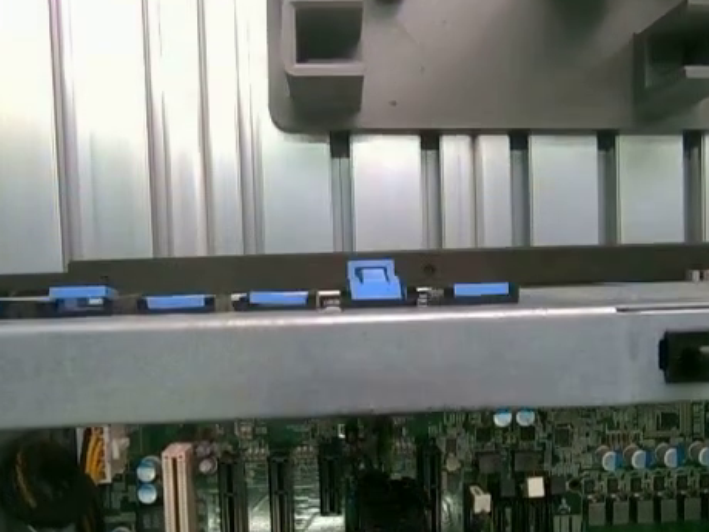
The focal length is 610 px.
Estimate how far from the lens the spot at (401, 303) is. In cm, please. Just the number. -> 12.0
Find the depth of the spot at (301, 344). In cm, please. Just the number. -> 9.9
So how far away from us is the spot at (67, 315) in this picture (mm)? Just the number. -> 117
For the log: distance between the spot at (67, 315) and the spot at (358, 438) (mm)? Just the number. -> 155
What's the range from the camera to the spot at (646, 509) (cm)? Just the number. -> 24.3
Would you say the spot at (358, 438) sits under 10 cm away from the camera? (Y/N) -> N
